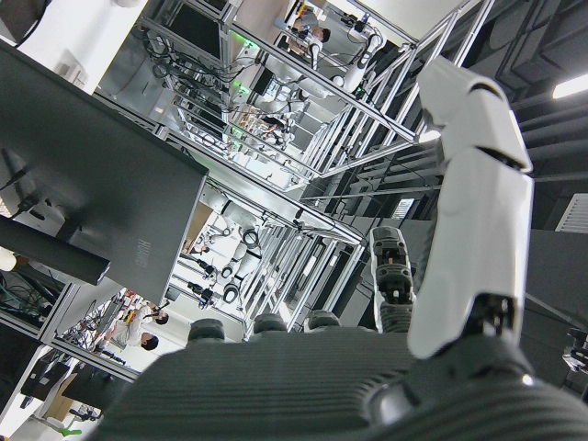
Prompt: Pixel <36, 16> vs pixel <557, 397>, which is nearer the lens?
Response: Pixel <557, 397>

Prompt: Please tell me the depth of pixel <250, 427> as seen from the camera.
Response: 75 mm

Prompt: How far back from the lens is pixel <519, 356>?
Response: 72 mm

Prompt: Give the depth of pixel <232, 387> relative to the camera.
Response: 82 mm

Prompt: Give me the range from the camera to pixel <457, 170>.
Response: 88 mm

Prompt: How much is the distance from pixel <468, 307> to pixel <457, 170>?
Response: 29 mm

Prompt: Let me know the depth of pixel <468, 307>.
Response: 75 mm

